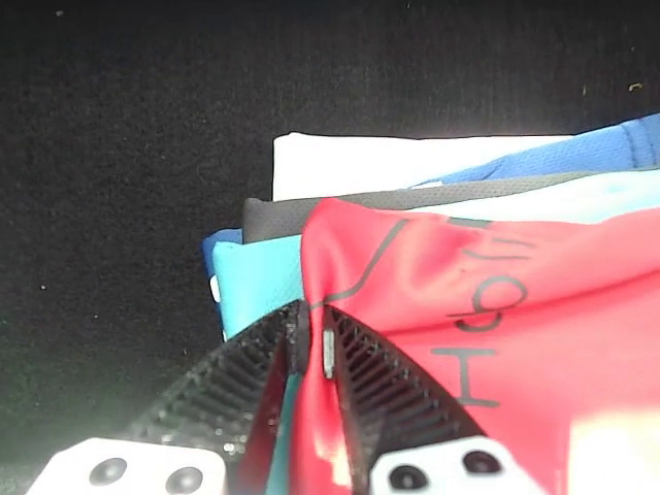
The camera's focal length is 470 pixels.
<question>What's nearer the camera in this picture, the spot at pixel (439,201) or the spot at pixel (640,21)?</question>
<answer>Pretty sure it's the spot at pixel (439,201).</answer>
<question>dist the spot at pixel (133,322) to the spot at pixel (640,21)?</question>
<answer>Roughly 234 mm.</answer>
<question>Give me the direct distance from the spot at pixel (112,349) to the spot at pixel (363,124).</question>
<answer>About 134 mm, straight-line.</answer>
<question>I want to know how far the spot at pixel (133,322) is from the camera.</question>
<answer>Looks like 188 mm.</answer>
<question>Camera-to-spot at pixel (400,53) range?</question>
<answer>Around 183 mm.</answer>
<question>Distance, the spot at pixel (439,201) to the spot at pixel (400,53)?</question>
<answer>It comes to 67 mm.</answer>
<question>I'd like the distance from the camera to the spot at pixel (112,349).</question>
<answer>189 mm or so.</answer>
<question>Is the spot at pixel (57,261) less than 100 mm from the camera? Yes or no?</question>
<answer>no</answer>
